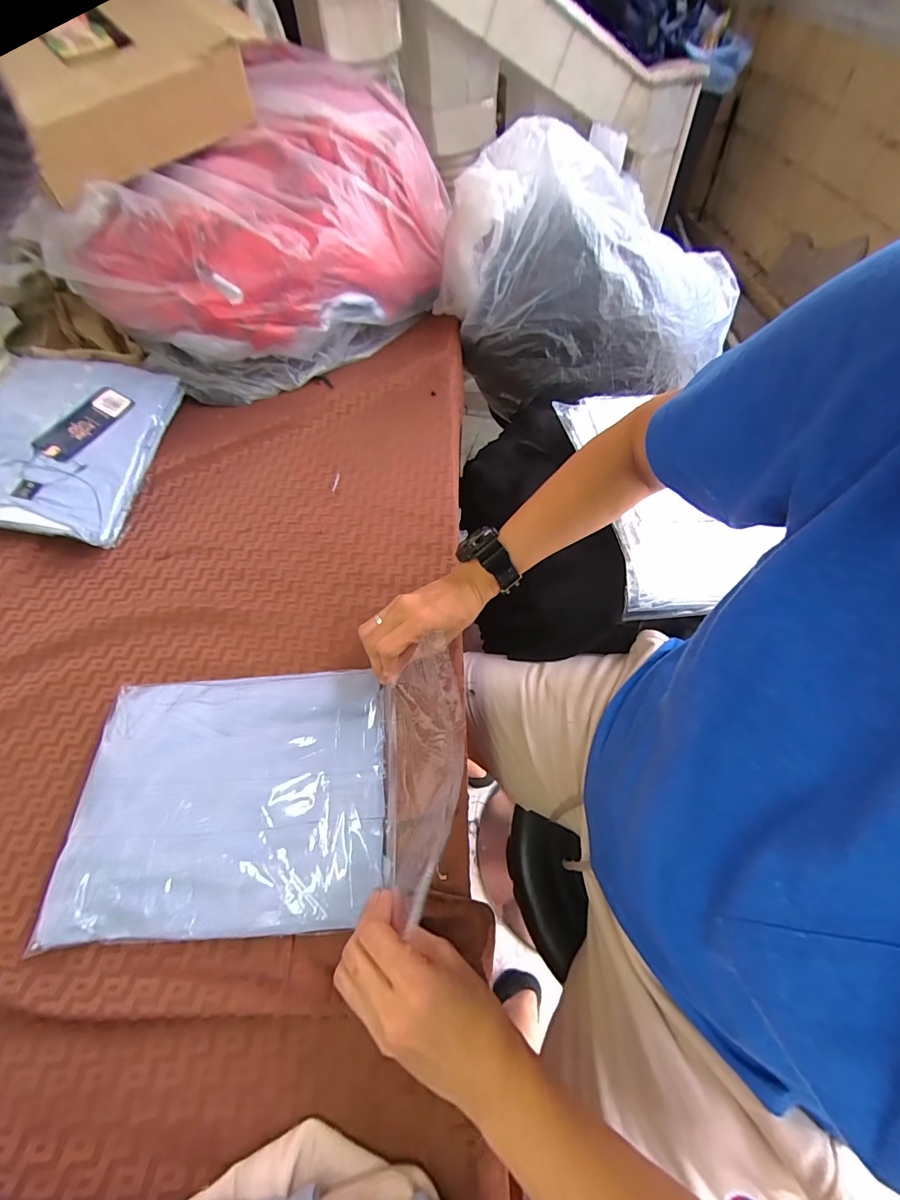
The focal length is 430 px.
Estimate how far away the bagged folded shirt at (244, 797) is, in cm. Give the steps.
Endpoints: (74, 811), (461, 786)
Actual size: about 35.1 cm
Size in pixels = sqrt((461 - 74)^2 + (811 - 786)^2) = 388 px
Depth = focal length * actual size / size in pixels = 430 * 35.1 / 388 = 38.9 cm
